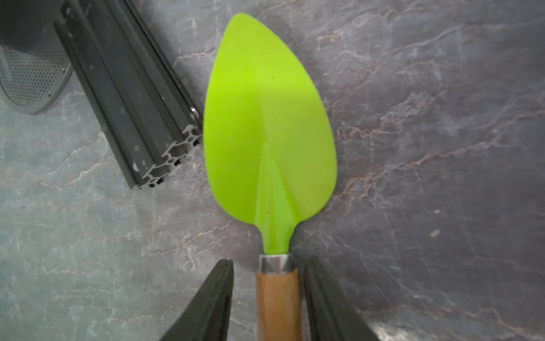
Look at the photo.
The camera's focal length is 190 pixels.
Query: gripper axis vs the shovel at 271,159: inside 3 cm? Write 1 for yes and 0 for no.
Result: 0
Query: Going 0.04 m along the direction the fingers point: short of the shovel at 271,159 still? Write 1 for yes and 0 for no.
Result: 0
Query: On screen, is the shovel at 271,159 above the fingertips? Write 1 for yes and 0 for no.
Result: 1
